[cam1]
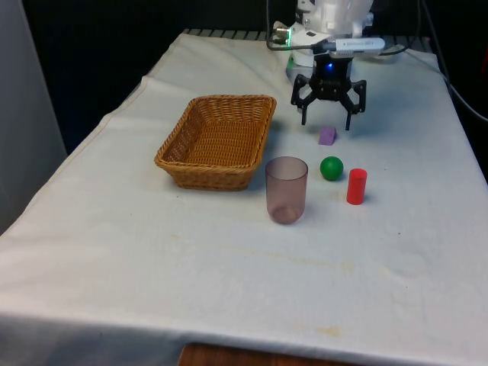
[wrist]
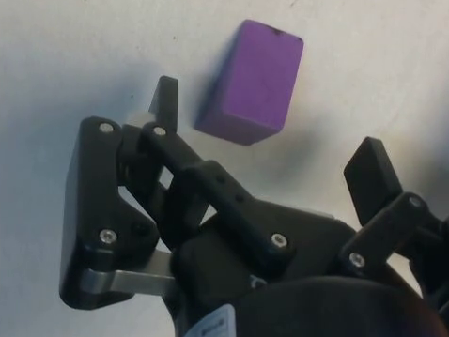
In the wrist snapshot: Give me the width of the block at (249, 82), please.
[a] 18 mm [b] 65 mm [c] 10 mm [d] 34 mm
d
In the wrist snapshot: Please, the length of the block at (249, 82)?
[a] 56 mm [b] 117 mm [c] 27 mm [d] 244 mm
a
